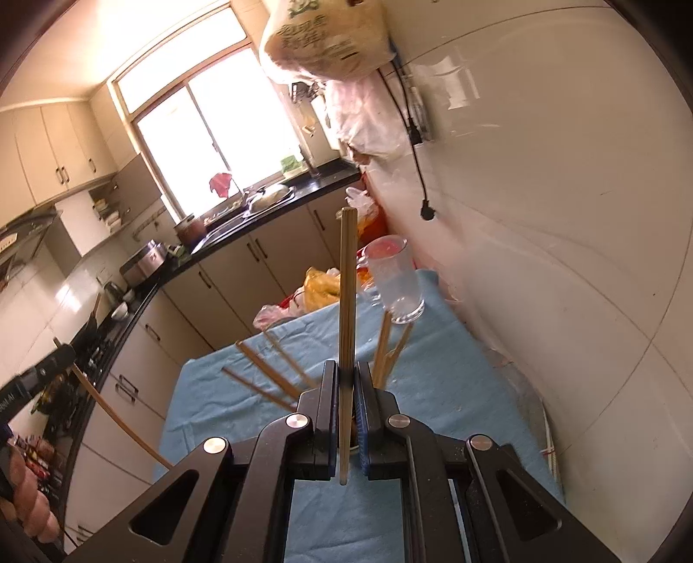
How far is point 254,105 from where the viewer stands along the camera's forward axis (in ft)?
4.829

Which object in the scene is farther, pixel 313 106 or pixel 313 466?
pixel 313 106

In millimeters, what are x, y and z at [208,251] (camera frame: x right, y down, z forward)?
(-779, -280, 1415)

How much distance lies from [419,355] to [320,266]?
47.99 inches

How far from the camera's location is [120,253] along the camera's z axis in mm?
1678

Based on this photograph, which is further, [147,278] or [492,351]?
[147,278]

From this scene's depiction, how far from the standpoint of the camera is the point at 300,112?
1454 millimetres

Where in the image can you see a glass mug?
[396, 281]

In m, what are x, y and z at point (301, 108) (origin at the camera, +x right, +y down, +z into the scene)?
(-0.265, -1.269, 1.417)

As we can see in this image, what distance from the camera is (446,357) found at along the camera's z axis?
40.4cm

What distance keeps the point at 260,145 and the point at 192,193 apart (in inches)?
26.22

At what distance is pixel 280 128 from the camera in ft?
5.270

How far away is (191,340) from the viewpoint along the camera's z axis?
1.605m

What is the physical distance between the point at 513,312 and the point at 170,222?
7.289ft

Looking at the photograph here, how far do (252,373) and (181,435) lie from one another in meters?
0.235

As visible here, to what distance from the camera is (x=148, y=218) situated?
1.667 metres

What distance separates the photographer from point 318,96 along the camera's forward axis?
1.176 meters

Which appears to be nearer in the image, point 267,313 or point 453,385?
point 453,385
